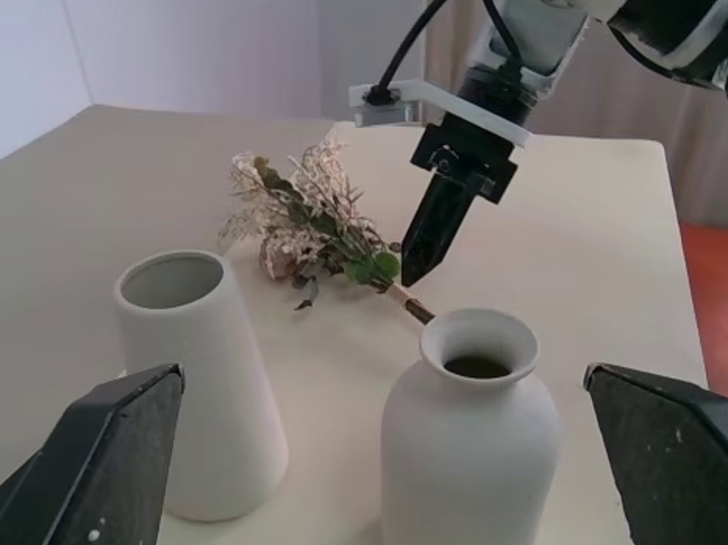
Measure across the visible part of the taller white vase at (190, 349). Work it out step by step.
Real span ≈ 14.5 cm
Endpoints: (164, 255), (237, 515)
Span in the image = √((237 − 164)² + (515 − 255)²) = 270 px
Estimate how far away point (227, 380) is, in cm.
29.5
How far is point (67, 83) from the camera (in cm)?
87.1
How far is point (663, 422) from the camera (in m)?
0.08
